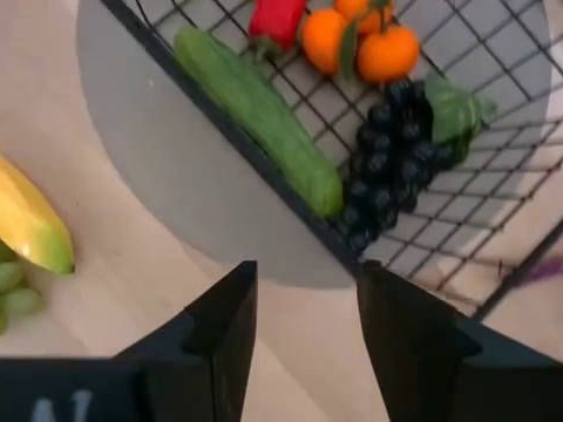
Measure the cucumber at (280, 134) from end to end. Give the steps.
True size ≈ 16.0 cm
Edges: (184, 28), (342, 203)
Apparent size = sqrt((342 - 184)^2 + (203 - 28)^2) = 236 px
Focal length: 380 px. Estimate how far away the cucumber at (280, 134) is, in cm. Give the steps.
Depth = focal length * true size / apparent size = 380 * 16.0 / 236 = 25.8 cm
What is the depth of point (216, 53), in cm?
25.2
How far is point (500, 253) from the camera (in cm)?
30.4
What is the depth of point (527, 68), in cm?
31.1
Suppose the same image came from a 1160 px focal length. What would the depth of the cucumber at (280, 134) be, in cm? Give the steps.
Depth = focal length * true size / apparent size = 1160 * 16.0 / 236 = 78.6 cm
